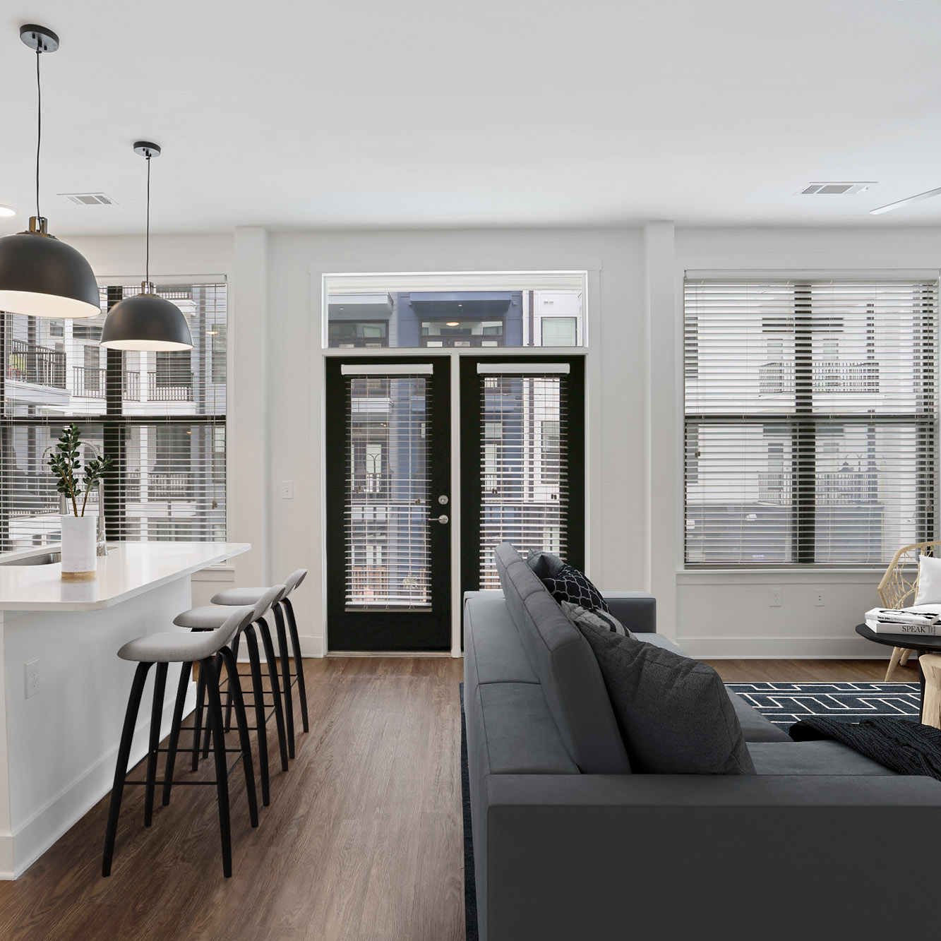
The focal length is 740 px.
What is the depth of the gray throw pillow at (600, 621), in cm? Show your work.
Endpoints: (563, 611), (630, 630)
Actual size ≈ 21.5 cm
Apparent size = √((630 − 563)² + (630 − 611)²) = 70 px
Distance from the camera = focal length × actual size ÷ apparent size = 740 × 21.5 ÷ 70 = 227.3 cm
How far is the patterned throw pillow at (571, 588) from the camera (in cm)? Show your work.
Endpoints: (564, 564), (605, 611)
Actual size ≈ 24.8 cm
Apparent size = √((605 − 564)² + (611 − 564)²) = 62 px
Distance from the camera = focal length × actual size ÷ apparent size = 740 × 24.8 ÷ 62 = 296.0 cm
